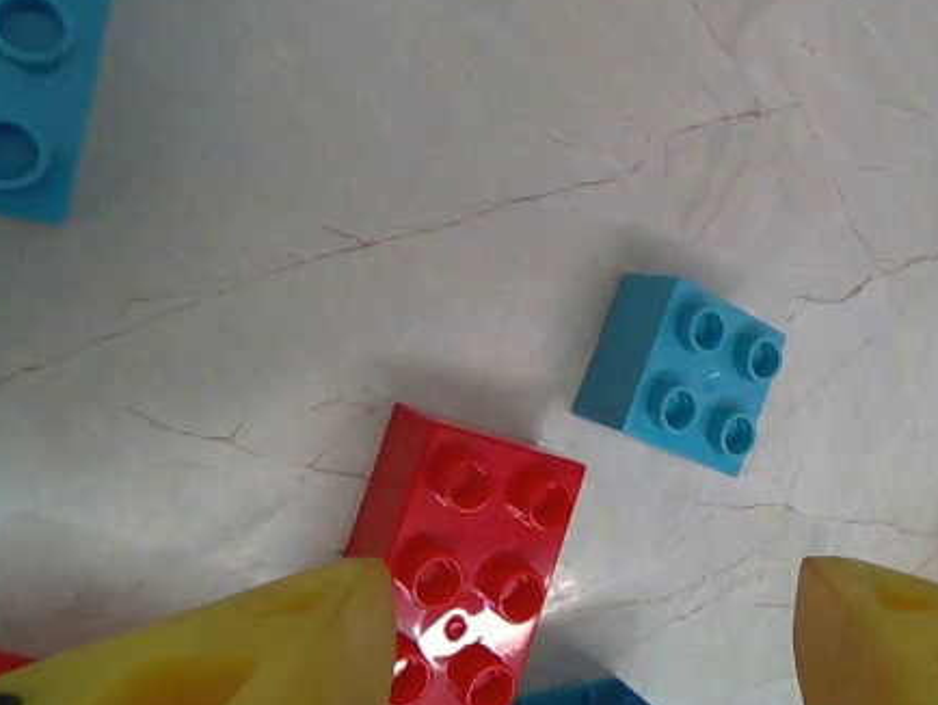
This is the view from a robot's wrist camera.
1. Going to the studded loose red brick seen at (465, 552) after the blue brick seen at (679, 373), would the gripper head left or right?
left
2. To line the blue brick seen at (679, 373) up horizontally with the studded loose red brick seen at (465, 552) in the image, which way should it slide, left or right?
left
